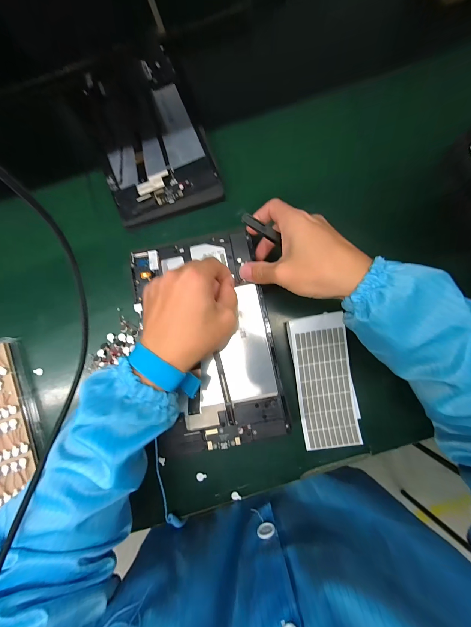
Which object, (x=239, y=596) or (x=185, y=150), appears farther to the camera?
(x=185, y=150)

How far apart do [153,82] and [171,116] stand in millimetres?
60

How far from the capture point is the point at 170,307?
0.209 metres

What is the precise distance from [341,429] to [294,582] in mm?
161

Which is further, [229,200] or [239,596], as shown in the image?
[229,200]

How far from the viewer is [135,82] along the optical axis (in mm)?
362

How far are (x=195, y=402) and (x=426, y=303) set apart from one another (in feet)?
0.784

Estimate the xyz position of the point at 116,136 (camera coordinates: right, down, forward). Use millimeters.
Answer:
(-174, -258, 359)

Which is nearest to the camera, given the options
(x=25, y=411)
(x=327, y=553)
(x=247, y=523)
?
(x=327, y=553)

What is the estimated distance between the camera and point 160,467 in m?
0.321

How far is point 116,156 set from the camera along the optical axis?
1.173ft

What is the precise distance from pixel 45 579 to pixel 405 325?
336 millimetres

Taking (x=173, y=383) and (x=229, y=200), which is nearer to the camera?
(x=173, y=383)

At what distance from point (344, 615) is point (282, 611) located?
0.043 m

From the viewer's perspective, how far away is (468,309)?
0.602 ft

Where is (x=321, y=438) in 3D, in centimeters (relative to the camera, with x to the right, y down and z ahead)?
(10.9, 16.0, 31.4)

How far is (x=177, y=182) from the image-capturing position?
346mm

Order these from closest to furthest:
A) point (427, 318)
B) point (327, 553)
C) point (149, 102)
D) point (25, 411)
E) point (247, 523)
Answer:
point (427, 318), point (327, 553), point (247, 523), point (25, 411), point (149, 102)

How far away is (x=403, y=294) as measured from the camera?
7.42 inches

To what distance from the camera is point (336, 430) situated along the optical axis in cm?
31.5

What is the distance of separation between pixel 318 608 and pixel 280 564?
53mm

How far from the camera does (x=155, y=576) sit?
0.233 meters

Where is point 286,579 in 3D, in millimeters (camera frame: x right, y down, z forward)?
(42, 219, 203)
